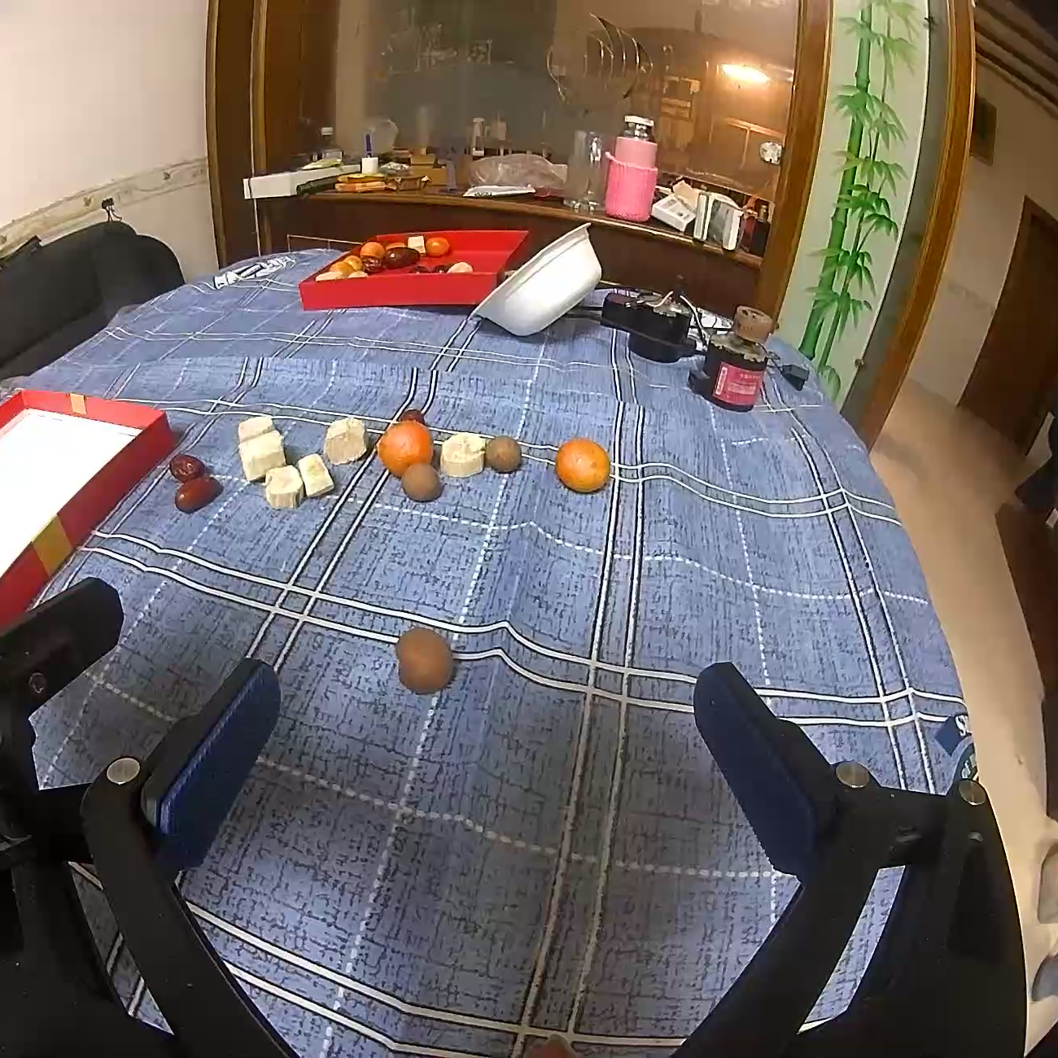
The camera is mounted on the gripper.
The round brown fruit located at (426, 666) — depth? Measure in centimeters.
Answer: 19.0cm
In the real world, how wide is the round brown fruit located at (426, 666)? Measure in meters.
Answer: 0.021m
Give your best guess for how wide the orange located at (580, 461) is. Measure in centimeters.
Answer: 3.1cm
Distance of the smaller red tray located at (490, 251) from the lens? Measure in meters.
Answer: 0.632m
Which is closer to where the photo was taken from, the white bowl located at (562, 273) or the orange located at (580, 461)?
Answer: The orange
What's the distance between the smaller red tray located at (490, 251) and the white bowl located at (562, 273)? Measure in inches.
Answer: 11.9in
